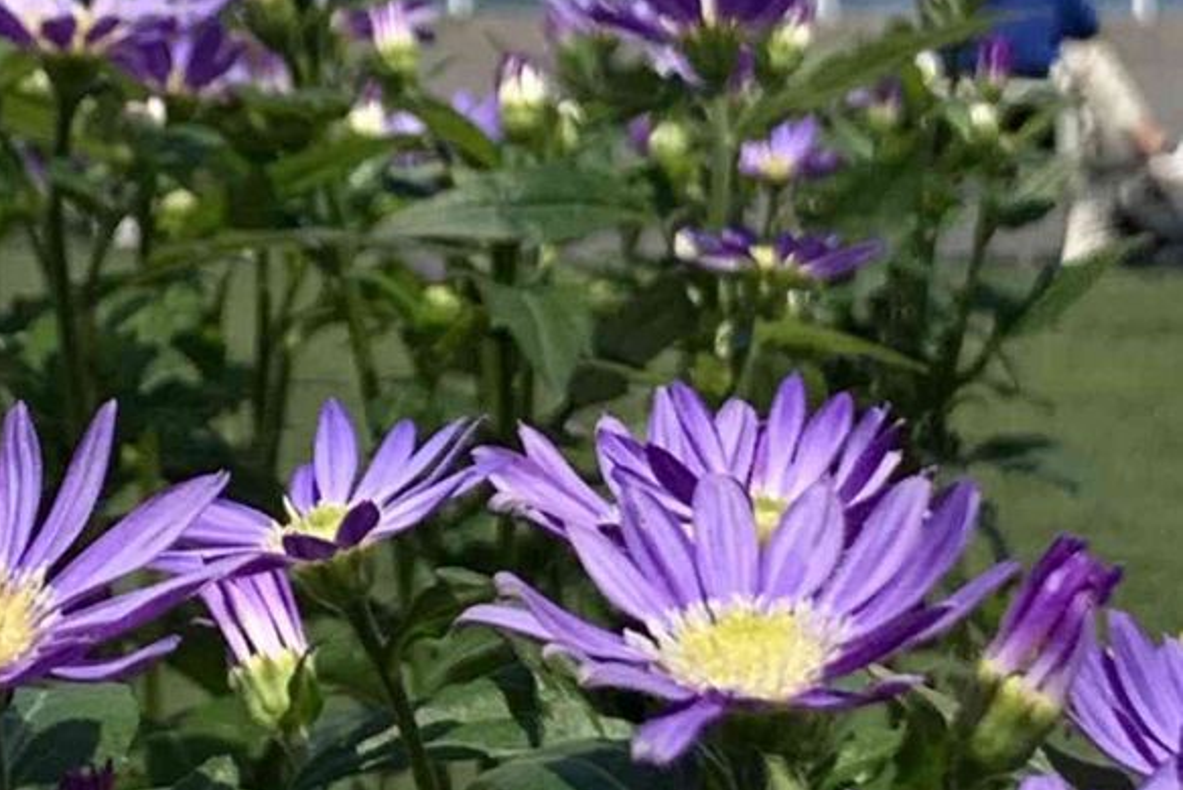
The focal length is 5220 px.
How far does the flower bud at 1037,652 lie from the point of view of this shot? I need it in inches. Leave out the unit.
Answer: 25.1
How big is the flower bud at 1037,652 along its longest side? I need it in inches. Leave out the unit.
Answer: 1.2
